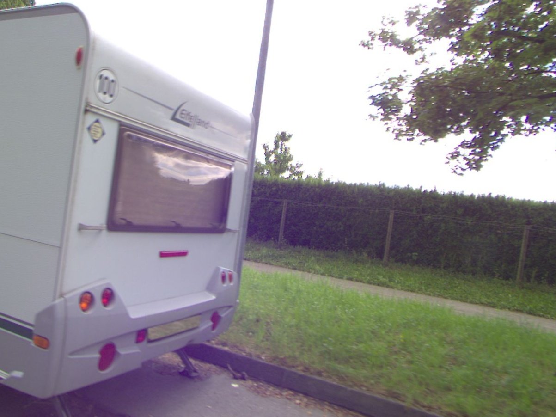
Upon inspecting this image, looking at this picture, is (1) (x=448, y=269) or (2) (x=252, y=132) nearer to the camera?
(2) (x=252, y=132)

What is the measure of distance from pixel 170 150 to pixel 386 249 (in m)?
11.4

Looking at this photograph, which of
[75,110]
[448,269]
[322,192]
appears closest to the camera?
[75,110]

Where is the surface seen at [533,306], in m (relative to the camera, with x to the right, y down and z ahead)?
(5.74, 2.15, 11.31)

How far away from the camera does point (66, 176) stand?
2.27 meters

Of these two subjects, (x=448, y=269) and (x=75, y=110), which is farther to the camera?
(x=448, y=269)

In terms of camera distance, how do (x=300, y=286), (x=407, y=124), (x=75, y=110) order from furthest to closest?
(x=300, y=286), (x=407, y=124), (x=75, y=110)

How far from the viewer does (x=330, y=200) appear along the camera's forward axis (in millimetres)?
14607

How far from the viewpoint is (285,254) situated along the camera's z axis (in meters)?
14.1

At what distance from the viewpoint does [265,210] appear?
15357 millimetres

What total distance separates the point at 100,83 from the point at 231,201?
1.77 m

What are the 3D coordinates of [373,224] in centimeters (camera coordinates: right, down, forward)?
(278, 45, 1409)

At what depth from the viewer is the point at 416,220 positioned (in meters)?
13.7

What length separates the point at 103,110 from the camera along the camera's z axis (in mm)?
2391

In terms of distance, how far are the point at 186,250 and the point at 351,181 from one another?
11.5 metres

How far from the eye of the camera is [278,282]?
7043mm

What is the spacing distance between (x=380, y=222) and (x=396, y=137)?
6.97 m

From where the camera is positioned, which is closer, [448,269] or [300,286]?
[300,286]

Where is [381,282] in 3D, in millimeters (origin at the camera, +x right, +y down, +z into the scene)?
(2651, 1850, 12372)

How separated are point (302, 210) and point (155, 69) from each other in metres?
12.2

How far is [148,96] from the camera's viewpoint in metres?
2.74

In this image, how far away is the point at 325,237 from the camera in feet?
47.8

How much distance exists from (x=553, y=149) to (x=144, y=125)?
383 centimetres
